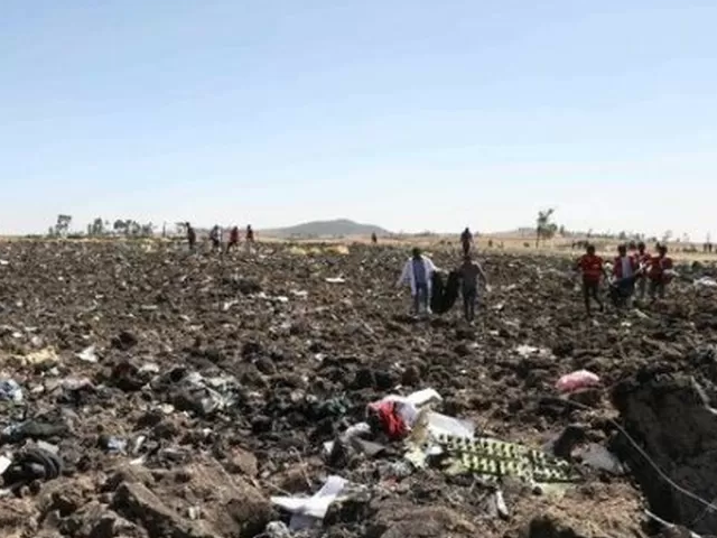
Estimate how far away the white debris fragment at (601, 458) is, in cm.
678.5
